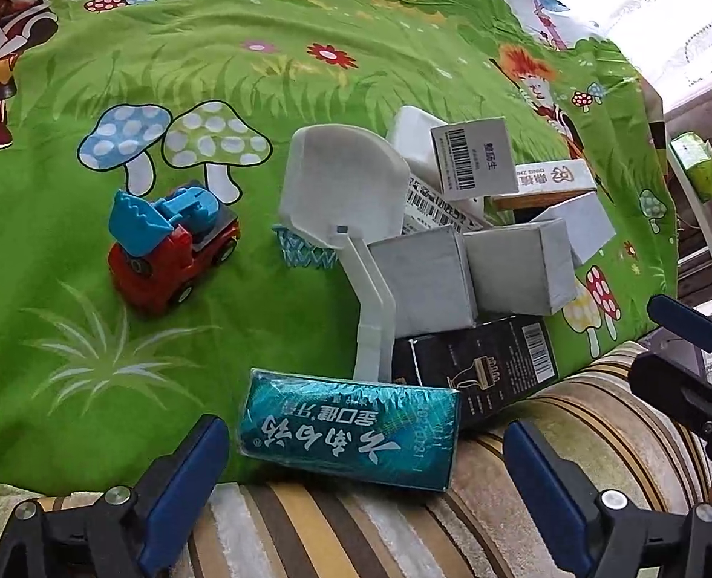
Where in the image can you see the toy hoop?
[344, 188]

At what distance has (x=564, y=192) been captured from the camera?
8.74 inches

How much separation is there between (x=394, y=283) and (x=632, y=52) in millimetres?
944

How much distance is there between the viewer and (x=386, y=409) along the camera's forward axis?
10.5 centimetres

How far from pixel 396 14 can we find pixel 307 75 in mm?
220

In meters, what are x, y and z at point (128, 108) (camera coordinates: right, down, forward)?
(-0.121, -0.099, 0.156)

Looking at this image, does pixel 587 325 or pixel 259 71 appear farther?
pixel 587 325

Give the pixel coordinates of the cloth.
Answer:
[69,79]

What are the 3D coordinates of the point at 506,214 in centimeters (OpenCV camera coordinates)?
(11.1, -5.7, 25.8)

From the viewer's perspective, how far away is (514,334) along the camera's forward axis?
0.514 ft

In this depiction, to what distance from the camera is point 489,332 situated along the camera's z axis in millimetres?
150

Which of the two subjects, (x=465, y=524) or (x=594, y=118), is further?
(x=594, y=118)

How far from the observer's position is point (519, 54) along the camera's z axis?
1.402ft

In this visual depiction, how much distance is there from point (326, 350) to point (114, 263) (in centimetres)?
9.5

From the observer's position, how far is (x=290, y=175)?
121mm

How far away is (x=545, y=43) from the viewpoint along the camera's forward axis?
0.451 metres

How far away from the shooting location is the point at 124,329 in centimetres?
12.1

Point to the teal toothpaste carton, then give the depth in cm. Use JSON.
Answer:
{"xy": [350, 433], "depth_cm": 10.4}

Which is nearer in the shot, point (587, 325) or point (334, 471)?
point (334, 471)

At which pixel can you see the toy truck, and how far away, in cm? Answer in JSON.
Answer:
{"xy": [172, 248], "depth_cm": 11.6}

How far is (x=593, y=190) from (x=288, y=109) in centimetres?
20.8
